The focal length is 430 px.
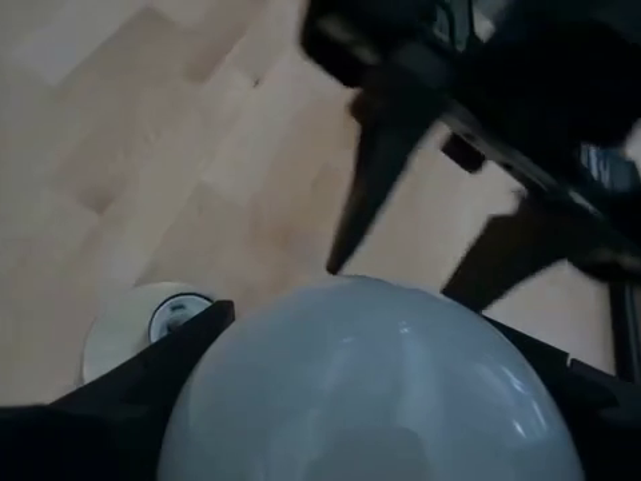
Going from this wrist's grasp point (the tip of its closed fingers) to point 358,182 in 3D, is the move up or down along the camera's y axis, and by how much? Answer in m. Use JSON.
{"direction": "up", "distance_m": 0.043}

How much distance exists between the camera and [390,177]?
0.540ft

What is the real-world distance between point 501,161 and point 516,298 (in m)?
0.320

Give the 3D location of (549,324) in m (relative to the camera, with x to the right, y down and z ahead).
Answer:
(0.239, 0.088, 0.468)

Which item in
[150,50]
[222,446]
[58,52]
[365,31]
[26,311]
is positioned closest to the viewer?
[222,446]

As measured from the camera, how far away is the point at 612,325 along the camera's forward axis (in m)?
0.521

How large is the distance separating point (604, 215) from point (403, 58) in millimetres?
102

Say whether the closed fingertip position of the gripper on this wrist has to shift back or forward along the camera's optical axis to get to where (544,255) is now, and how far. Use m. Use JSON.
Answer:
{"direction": "forward", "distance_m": 0.063}

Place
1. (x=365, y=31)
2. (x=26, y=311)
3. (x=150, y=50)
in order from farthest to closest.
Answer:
(x=150, y=50) → (x=26, y=311) → (x=365, y=31)

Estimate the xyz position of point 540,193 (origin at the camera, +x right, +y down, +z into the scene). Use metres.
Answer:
(0.090, -0.020, 0.184)

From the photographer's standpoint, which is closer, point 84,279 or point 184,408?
point 184,408

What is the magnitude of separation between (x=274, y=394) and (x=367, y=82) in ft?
0.434

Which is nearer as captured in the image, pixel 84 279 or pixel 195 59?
pixel 84 279

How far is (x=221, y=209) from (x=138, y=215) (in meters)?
0.063

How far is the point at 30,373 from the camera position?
0.235 m

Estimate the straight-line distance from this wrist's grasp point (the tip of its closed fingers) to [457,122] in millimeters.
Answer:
105

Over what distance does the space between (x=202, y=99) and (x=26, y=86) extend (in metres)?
0.134

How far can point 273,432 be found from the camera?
59 millimetres

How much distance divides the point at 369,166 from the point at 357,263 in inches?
8.73

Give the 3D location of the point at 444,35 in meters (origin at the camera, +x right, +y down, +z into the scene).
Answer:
(0.044, -0.074, 0.160)

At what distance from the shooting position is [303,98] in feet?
1.437

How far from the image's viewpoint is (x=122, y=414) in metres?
0.054

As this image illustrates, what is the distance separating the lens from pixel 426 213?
45.1cm

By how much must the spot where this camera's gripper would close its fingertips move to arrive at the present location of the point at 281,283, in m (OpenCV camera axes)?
(-0.035, 0.015, 0.227)

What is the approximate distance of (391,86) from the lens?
15.3cm

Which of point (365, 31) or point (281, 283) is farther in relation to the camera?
point (281, 283)

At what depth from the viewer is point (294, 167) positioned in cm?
39.4
